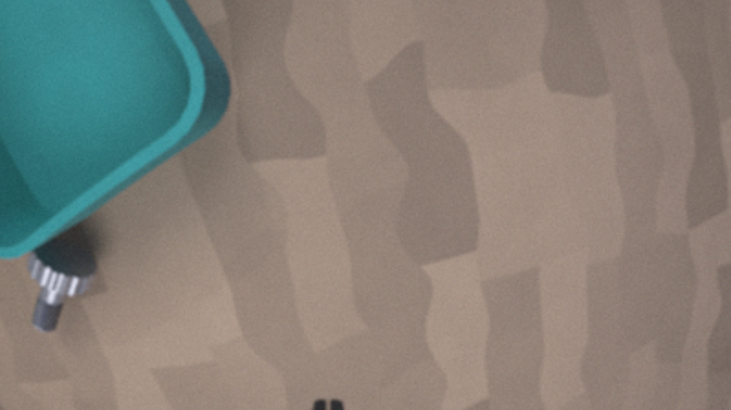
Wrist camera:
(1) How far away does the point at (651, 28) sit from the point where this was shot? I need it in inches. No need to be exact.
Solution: 10 in
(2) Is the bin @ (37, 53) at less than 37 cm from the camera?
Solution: yes
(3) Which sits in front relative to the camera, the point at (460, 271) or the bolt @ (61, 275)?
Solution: the bolt @ (61, 275)
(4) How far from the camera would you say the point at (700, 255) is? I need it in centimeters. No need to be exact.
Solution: 28 cm
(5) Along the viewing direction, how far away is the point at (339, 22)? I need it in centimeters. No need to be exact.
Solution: 22 cm
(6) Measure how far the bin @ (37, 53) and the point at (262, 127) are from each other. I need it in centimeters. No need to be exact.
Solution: 13 cm
